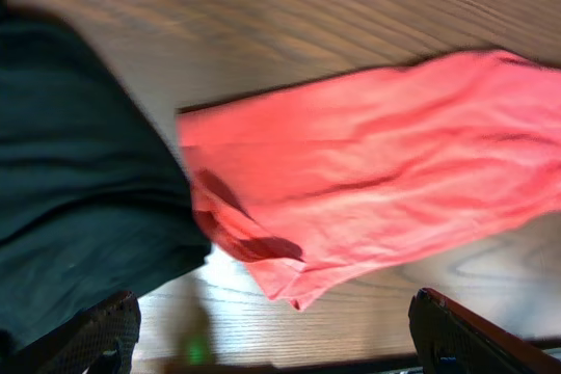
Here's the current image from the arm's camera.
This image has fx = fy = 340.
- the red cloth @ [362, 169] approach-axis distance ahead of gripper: 273 millimetres
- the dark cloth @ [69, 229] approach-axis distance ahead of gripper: 180 millimetres
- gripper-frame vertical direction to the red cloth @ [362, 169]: down
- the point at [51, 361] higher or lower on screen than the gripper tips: lower
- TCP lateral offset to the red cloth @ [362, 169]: 96 millimetres to the right
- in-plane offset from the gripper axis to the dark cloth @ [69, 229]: 183 millimetres to the left / 92 millimetres down
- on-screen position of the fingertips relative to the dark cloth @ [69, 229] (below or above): below
